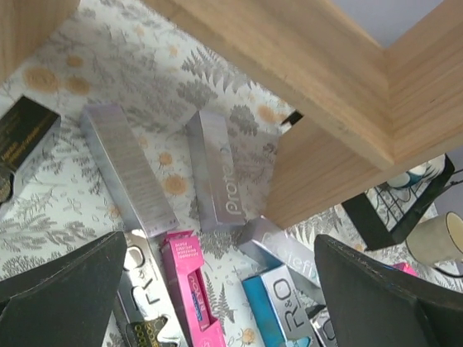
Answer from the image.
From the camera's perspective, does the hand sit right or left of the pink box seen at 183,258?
right

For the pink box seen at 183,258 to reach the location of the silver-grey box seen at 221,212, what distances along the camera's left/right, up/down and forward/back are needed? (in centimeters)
right: 4.3 centimetres; up: 4.9 centimetres; forward: 4.6 centimetres

